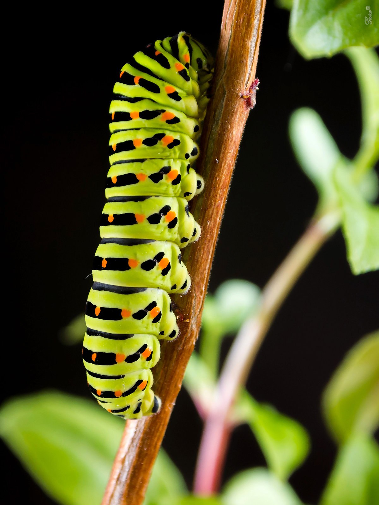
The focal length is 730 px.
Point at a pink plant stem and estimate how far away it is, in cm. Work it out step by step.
Location: (248, 355)
Endpoints: (195, 492), (325, 216)
Size in pixels = √((325 - 195)² + (492 - 216)²) = 305 px
Real size ≈ 4.4 cm
Depth = focal length × real size / size in pixels = 730 × 4.4 / 305 = 10.5 cm
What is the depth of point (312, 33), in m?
0.064
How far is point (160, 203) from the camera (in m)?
0.074
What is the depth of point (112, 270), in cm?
7.4
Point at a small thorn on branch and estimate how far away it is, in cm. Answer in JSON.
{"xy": [251, 94], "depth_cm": 6.6}
